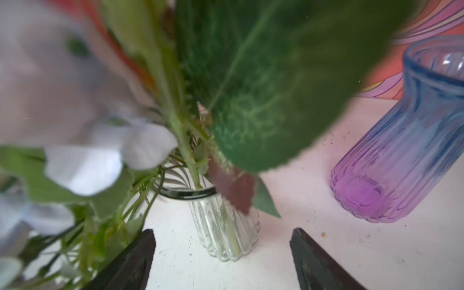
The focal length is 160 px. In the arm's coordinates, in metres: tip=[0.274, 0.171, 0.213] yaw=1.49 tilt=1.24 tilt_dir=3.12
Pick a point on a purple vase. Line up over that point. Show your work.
Purple vase: pixel (392, 168)
Spot straight below the gripper: (242, 282)
Offset right in the picture ≈ 0.201 m
Offset up in the picture ≈ 0.090 m
Picture right, in the arm's axes = (cos(yaw), sin(yaw)) = (cos(1.49), sin(1.49)) = (0.081, 0.997)
Picture up, in the arm's axes = (-sin(yaw), cos(yaw)) = (-0.997, 0.081)
Move = offset right * picture right + offset up * picture up = 0.201 * (0.081, 0.997) + 0.090 * (-0.997, 0.081) = (-0.073, 0.208) m
New position = tip + move = (0.274, 0.171) + (-0.073, 0.208) = (0.201, 0.379) m
Length of the move = sqrt((-0.073)^2 + 0.208^2) = 0.220 m
Lined up to begin with (within 0.02 m)? 0.220 >= 0.02, so no
